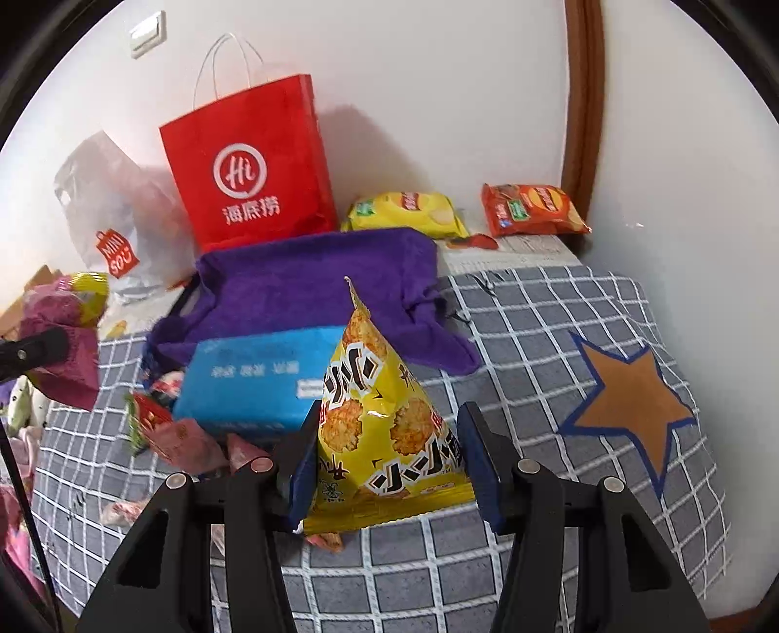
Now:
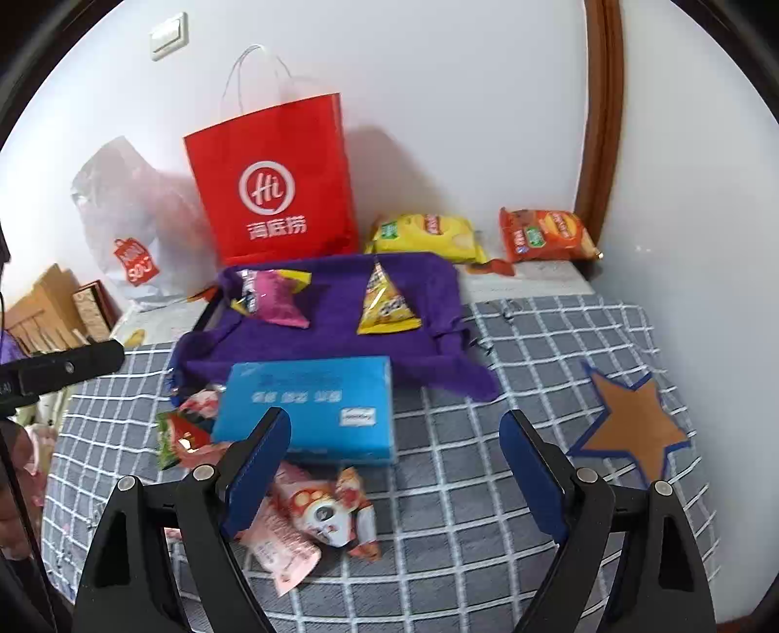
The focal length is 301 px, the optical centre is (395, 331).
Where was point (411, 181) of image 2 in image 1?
[388, 160]
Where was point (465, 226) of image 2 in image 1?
[445, 201]
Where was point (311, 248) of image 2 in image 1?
[286, 228]
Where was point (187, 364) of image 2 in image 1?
[158, 347]
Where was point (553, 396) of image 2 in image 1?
[539, 369]
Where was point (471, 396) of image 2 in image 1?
[447, 370]
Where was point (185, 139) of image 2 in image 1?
[161, 129]
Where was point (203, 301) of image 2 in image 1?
[181, 287]
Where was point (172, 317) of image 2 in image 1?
[152, 306]
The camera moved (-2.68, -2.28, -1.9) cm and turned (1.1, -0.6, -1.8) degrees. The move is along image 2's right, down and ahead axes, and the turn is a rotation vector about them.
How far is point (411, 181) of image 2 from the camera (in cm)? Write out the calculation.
In image 1: (388, 160)
Lens distortion: too large to triangulate
Estimated depth ~ 49.5 cm
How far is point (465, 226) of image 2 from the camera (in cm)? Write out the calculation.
In image 1: (445, 201)
Lens distortion: too large to triangulate
Estimated depth ~ 48.3 cm
